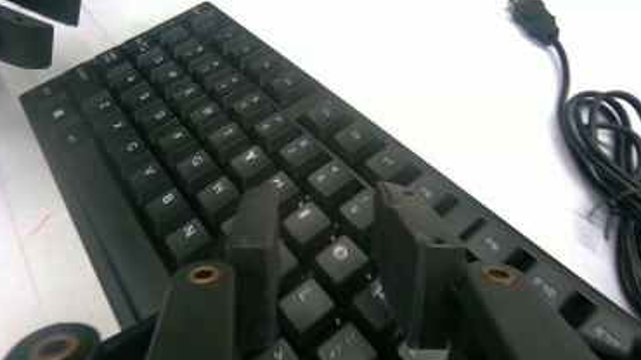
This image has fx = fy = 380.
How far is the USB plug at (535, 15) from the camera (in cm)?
20.4
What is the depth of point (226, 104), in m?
0.181
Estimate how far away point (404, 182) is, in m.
0.146
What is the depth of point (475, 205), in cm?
13.7
